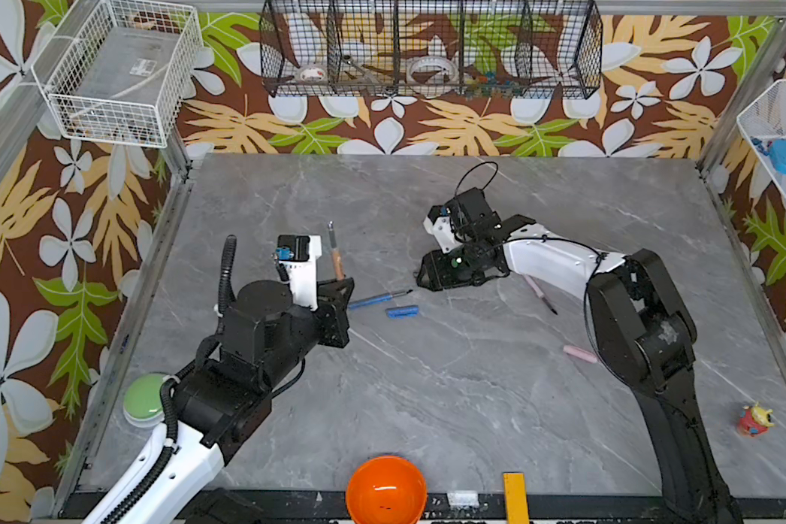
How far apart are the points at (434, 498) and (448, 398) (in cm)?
14.8
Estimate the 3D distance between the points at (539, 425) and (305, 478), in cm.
37.0
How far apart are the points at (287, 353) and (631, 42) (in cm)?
84.3
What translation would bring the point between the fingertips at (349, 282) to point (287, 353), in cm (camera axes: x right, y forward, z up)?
-5.1, -14.8, -6.3
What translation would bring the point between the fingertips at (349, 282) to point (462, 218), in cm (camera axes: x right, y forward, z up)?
16.6, 10.5, 8.9
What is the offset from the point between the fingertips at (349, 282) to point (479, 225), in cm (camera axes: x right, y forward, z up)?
19.1, 8.4, 7.7
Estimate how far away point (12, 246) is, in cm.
73.9
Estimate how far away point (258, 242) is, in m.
1.10
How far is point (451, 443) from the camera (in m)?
0.86
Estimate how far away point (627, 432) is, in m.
0.86
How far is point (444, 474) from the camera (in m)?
0.83
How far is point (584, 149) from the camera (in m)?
1.25
